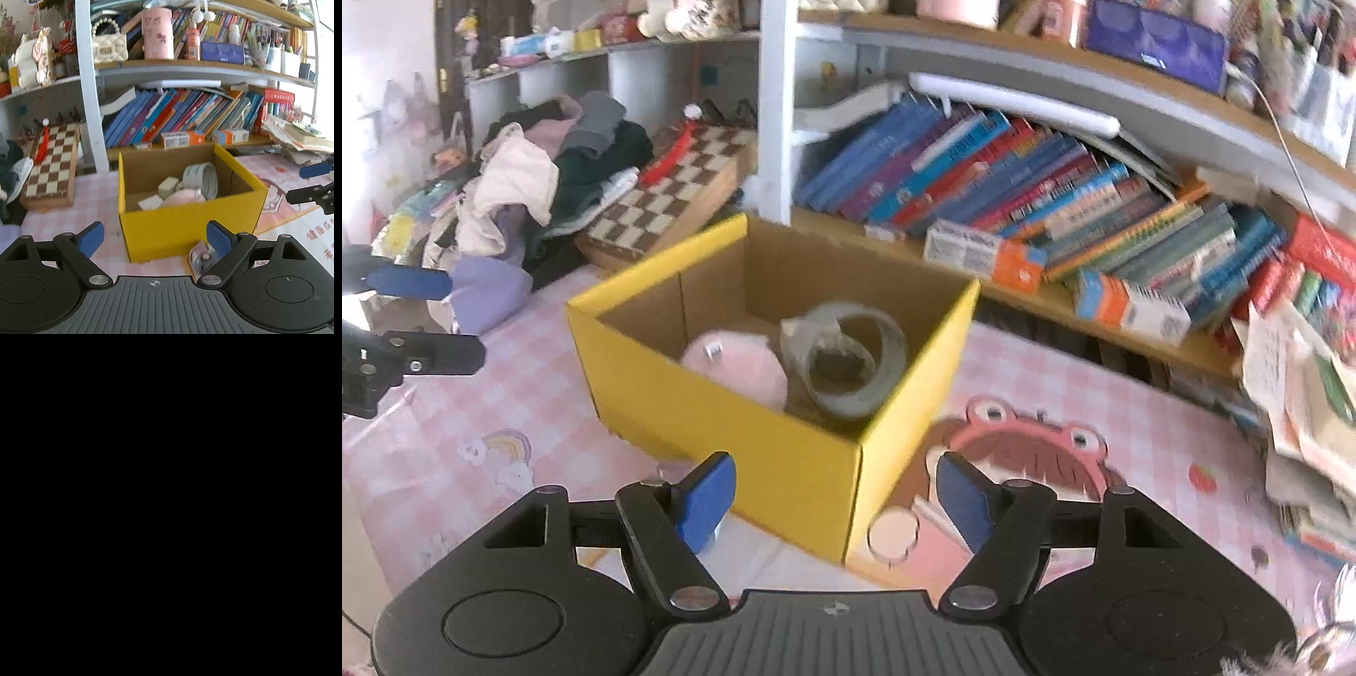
Depth estimate for the small blurred packet at (200, 258), please. Answer: The depth at the small blurred packet at (200, 258) is 10.4 in.
Depth estimate for pixel (62, 215), please. Answer: The depth at pixel (62, 215) is 15.7 in.
Depth estimate for pixel (195, 93), please. Answer: The depth at pixel (195, 93) is 24.9 in.
Depth estimate for pixel (57, 92), please. Answer: The depth at pixel (57, 92) is 26.9 in.
Depth estimate for pixel (40, 205), please. Answer: The depth at pixel (40, 205) is 15.7 in.
Depth estimate for pixel (177, 30), please. Answer: The depth at pixel (177, 30) is 20.5 in.
I'd like to know which is nearer the camera: pixel (276, 117) or pixel (191, 170). Answer: Between pixel (276, 117) and pixel (191, 170), the one more in the foreground is pixel (191, 170).
If I drew a straight line from the small blurred packet at (200, 258) to pixel (177, 30), how long would it be? Answer: Straight-line distance, the small blurred packet at (200, 258) to pixel (177, 30): 25.4 in.
